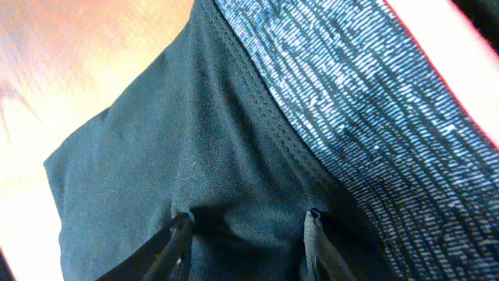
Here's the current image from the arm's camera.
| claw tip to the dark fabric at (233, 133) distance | 3.9 centimetres |
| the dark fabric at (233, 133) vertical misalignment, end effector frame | 2.9 centimetres up |
